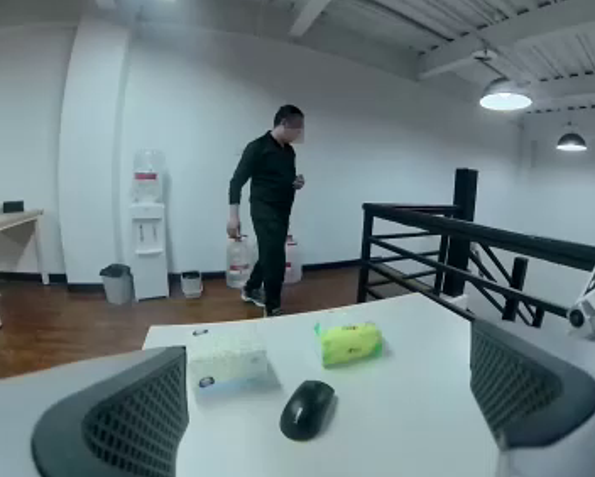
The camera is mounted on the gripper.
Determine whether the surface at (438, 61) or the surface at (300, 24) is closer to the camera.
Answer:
the surface at (300, 24)
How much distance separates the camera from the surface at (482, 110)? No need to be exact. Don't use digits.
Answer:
three hundred forty-seven centimetres
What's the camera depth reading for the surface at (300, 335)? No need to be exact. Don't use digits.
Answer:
sixty-one centimetres
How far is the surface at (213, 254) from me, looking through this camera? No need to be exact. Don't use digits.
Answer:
two hundred sixty-six centimetres
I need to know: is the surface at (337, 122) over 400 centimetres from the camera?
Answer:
no
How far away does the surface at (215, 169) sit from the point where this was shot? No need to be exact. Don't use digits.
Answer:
two hundred forty-eight centimetres
